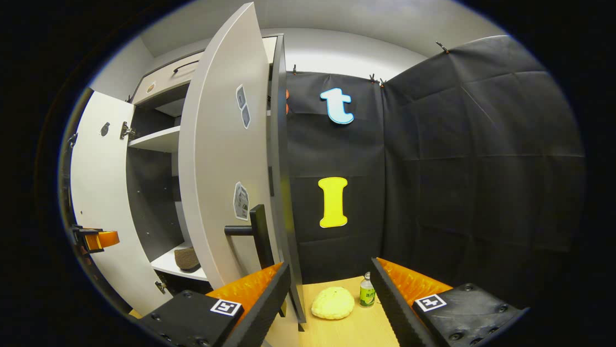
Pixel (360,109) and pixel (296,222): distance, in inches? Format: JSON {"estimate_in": 36.1}
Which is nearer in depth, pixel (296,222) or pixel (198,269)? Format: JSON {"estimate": "pixel (198,269)"}
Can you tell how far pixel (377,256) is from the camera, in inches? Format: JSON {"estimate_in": 41.6}
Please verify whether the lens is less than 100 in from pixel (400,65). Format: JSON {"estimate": true}
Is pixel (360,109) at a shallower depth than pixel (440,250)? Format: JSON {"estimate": false}
